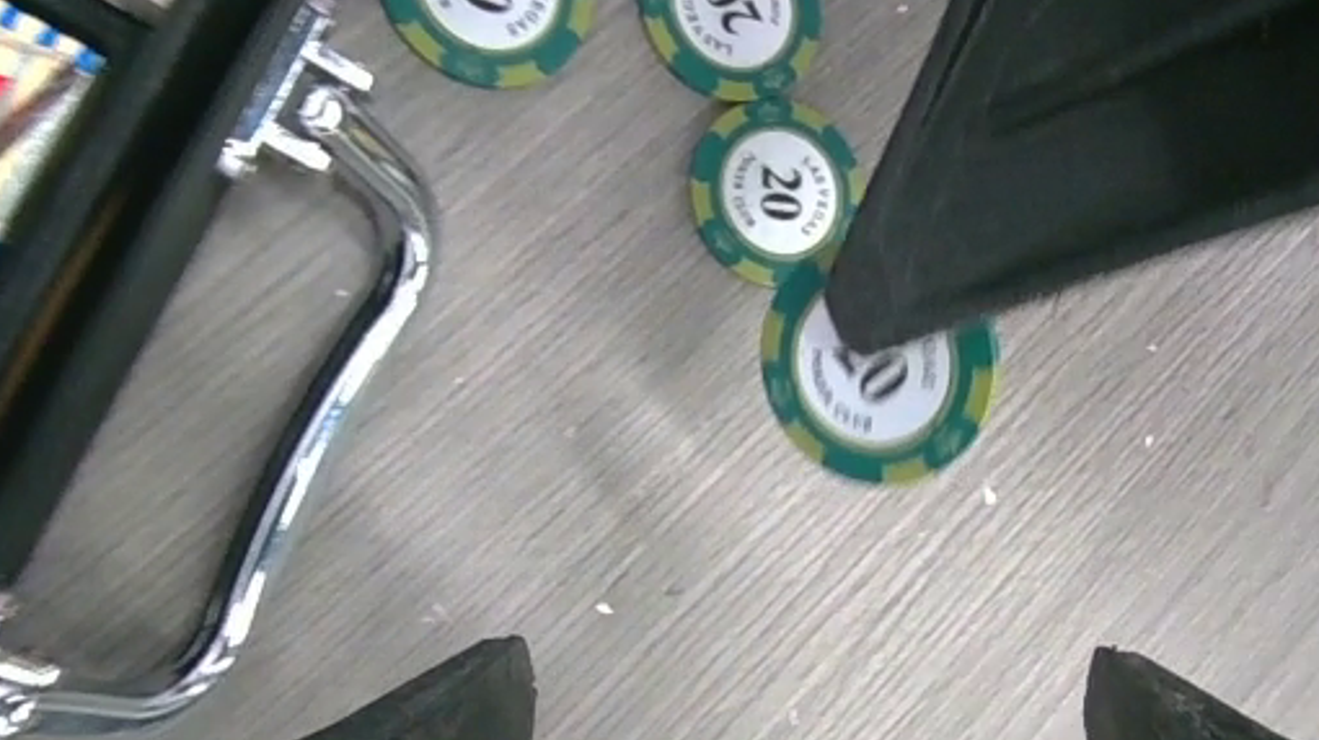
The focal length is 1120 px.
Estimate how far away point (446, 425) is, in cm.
21.7
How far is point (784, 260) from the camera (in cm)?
24.0
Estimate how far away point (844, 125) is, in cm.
24.7
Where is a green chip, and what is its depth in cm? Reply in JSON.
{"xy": [730, 1], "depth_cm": 23.2}
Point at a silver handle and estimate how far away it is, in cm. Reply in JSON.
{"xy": [6, 697], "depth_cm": 16.3}
